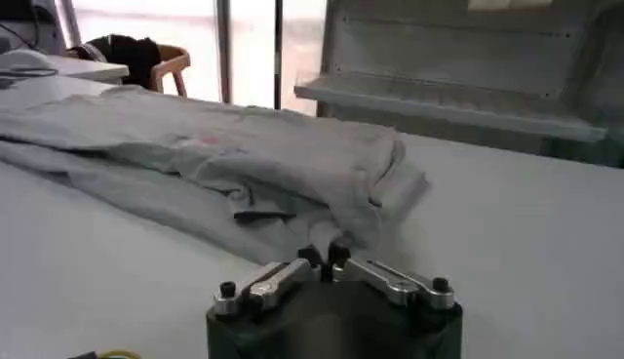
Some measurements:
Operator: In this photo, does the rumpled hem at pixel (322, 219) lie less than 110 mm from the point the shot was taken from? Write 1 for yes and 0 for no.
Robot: 0
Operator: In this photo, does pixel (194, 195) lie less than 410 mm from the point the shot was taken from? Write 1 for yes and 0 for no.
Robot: 1
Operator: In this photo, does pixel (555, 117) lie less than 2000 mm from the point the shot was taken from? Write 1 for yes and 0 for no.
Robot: 1
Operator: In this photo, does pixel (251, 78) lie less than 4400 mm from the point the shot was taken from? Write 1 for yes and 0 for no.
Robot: 1
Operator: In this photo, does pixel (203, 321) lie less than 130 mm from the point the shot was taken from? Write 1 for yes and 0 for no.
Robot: 0
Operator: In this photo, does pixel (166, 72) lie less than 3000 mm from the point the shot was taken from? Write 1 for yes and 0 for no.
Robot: 1
